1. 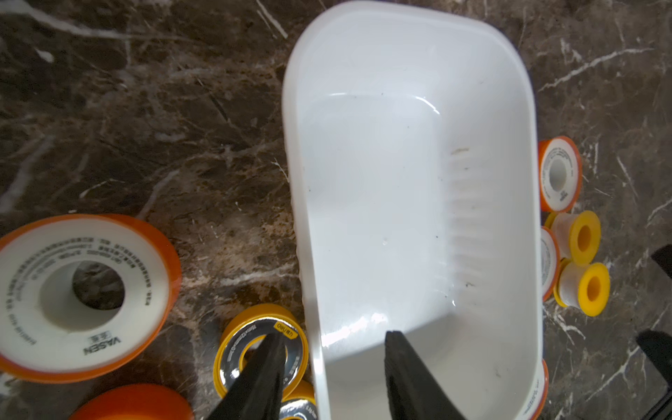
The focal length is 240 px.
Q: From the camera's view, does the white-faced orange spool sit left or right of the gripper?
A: Left
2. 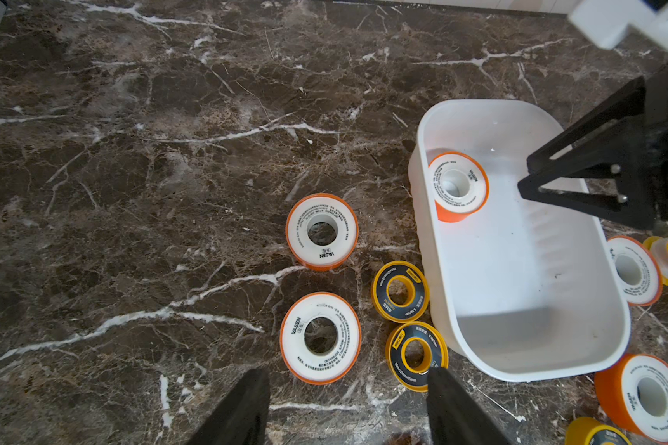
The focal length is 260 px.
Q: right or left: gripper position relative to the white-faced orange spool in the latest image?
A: Left
